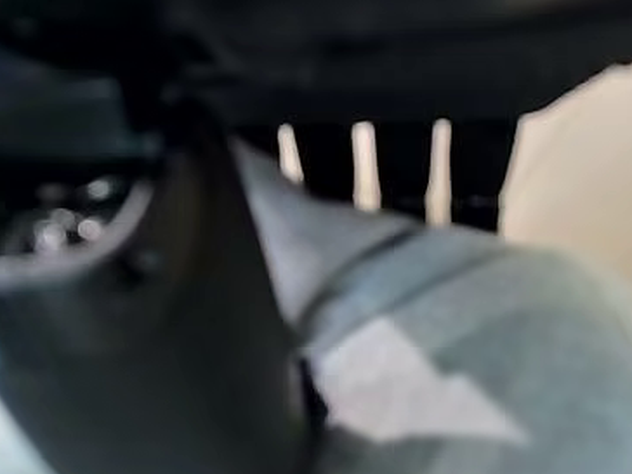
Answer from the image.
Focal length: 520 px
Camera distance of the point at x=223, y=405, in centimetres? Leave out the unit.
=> 7
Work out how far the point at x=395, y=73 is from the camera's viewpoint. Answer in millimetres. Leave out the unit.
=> 62
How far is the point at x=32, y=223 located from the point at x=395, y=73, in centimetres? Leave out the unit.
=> 5
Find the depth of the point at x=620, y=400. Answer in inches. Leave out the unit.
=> 4
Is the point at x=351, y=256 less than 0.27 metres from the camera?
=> yep
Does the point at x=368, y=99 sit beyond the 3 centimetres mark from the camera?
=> yep
